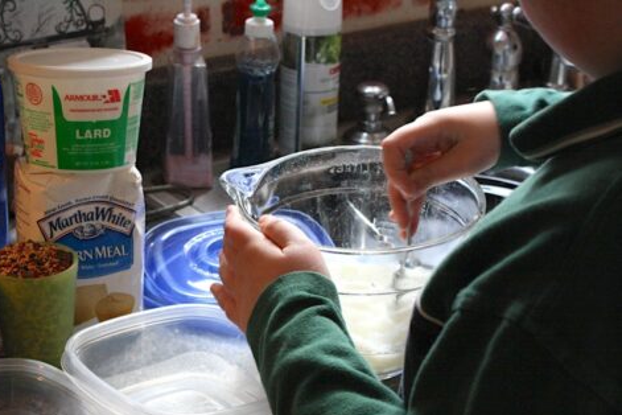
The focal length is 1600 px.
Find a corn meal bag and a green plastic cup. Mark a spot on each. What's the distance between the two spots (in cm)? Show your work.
Corn meal bag: pixel (89, 231), depth ≈ 142.1 cm
Green plastic cup: pixel (36, 312), depth ≈ 136.3 cm
Offset in the image plane ≈ 8.0 cm
Depth offset = 142.1 − 136.3 = 5.8 cm
Total distance = √(offset in the image plane² + depth offset²) = √(8.0² + 5.8²) = 9.9 cm
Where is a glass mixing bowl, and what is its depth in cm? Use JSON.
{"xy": [361, 234], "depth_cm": 159.8}
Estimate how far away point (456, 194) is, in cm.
149.4
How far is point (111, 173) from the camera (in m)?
1.412
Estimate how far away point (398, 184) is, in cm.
135.5
